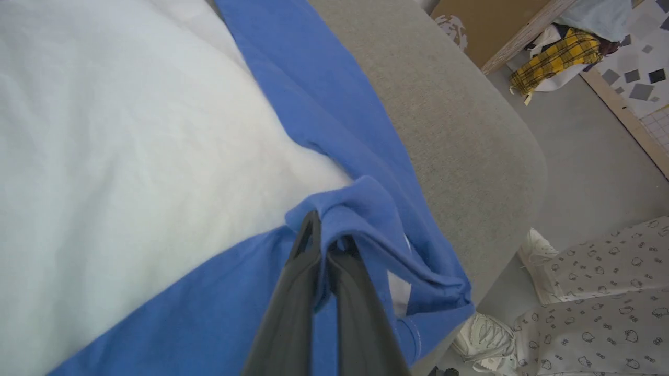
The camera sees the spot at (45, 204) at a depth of 135 millimetres.
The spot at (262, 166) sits 185 millimetres from the camera.
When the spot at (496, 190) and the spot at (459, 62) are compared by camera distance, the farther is the spot at (459, 62).
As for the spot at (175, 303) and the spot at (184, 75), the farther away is the spot at (184, 75).
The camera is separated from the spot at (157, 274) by 143 millimetres.
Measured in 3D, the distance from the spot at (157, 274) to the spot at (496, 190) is 330 millimetres.
